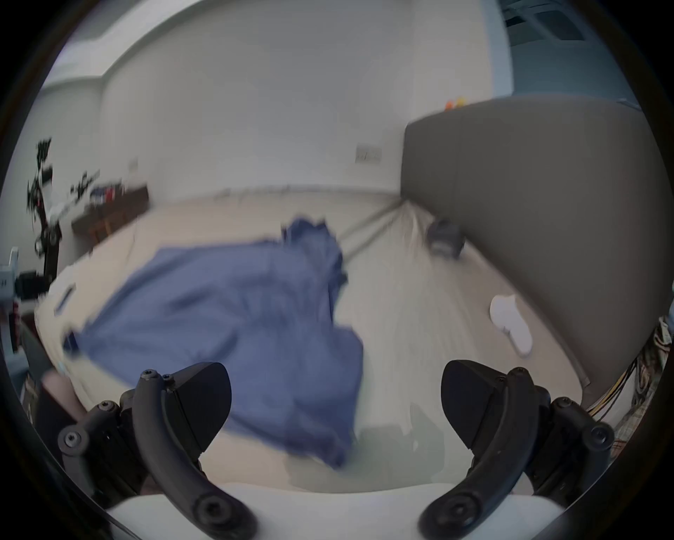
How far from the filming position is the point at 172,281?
38.7cm

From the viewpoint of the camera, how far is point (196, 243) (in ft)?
1.886

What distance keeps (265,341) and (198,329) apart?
0.433ft

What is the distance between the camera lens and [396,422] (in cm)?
18.1

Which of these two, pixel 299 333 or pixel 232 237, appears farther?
pixel 232 237

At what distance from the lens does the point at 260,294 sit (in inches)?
14.44

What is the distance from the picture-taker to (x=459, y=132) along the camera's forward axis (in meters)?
0.512

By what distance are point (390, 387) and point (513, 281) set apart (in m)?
0.433

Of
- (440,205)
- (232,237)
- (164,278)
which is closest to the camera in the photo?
(164,278)

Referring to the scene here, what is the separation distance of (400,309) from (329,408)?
0.206m

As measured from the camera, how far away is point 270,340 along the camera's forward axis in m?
0.280

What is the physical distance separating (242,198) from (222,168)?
1.511 feet

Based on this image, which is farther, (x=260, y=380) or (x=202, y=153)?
(x=202, y=153)

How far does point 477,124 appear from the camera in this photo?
0.409 meters

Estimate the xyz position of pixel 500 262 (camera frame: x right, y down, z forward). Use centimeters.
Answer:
(44.7, -2.3, 42.9)

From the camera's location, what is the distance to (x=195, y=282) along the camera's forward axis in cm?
38.5

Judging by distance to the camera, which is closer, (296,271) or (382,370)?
(382,370)

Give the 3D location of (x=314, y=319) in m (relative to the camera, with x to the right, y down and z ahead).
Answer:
(-0.037, 0.080, 0.318)

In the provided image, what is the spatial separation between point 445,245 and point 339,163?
1.047 meters

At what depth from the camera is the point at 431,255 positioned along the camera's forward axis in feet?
1.642

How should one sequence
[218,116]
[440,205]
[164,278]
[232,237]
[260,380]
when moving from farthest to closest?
[218,116], [440,205], [232,237], [164,278], [260,380]

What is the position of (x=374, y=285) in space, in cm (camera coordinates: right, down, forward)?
(7.5, 3.0, 39.5)

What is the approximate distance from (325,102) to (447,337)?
144.7cm
